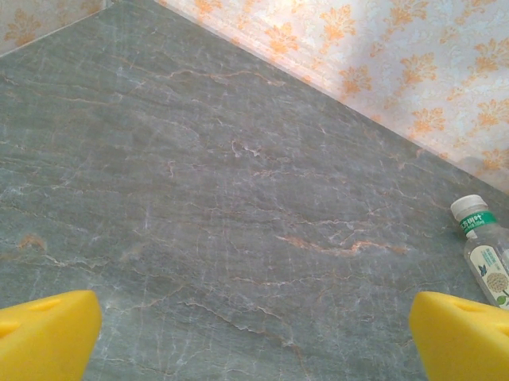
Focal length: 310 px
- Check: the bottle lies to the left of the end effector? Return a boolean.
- False
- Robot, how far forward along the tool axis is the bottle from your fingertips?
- 247 mm ahead.
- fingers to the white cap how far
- 439 mm in a straight line.
